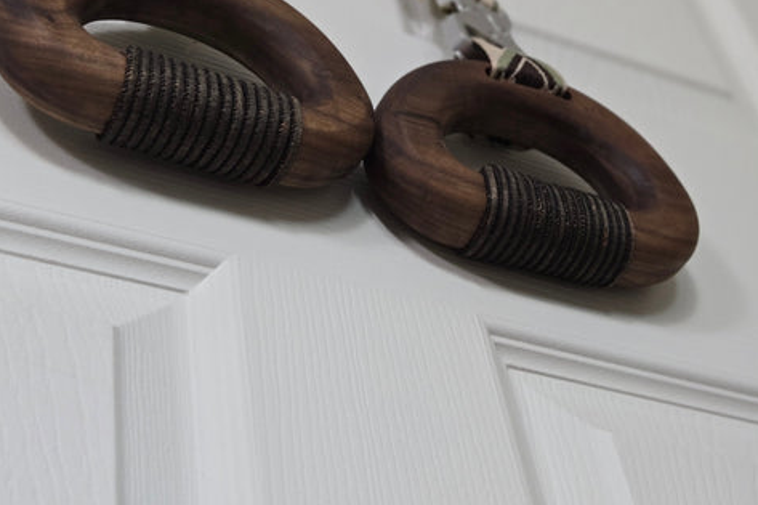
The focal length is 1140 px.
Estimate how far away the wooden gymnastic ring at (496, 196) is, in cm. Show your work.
Edges: (374, 129), (698, 225)
Real size ~ 14.9 cm
Apparent size = sqrt((698 - 374)**2 + (225 - 129)**2) = 338 px
Depth = focal length * real size / apparent size = 1140 * 14.9 / 338 = 50.3 cm
